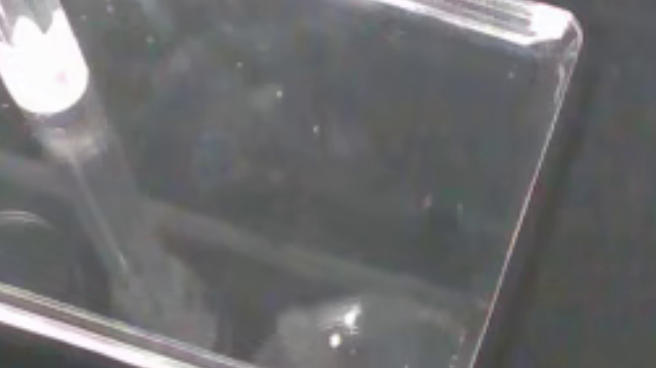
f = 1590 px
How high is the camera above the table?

The camera is 29.7 centimetres above the table.

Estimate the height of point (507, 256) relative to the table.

Measured up from the table, point (507, 256) is at 0.0 centimetres.

